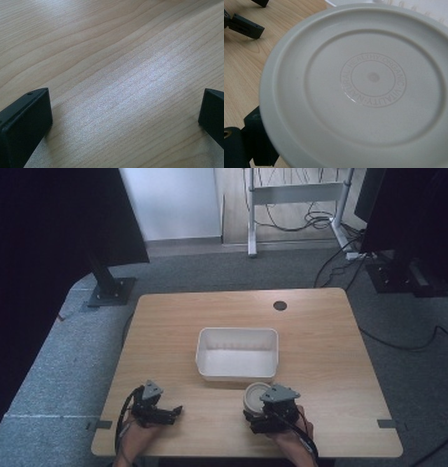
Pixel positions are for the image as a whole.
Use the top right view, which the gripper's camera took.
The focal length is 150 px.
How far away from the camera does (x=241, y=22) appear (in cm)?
22.5

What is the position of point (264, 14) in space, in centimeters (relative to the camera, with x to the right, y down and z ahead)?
(-13.4, -13.1, 29.6)

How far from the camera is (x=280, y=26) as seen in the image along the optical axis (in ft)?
0.88

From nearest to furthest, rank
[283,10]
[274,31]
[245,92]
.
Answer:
1. [245,92]
2. [274,31]
3. [283,10]

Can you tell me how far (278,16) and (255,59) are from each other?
10.8 centimetres

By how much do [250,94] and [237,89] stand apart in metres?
0.02

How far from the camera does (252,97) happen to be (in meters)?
0.19

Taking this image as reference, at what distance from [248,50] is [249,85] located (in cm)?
6.8

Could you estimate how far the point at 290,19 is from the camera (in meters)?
0.28

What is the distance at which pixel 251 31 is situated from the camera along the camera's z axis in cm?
23.7

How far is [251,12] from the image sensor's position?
30.2 centimetres

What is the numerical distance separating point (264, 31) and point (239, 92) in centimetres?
12.0

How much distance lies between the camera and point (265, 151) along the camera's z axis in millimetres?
67

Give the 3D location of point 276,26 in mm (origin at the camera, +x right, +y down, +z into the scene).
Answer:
(-101, -98, 270)

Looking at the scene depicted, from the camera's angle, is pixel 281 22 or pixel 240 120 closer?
pixel 240 120

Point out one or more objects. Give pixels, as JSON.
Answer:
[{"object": "round off-white plastic lid", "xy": [376, 87]}]

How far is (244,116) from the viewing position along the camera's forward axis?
6.99 inches

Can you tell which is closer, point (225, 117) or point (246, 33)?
point (225, 117)
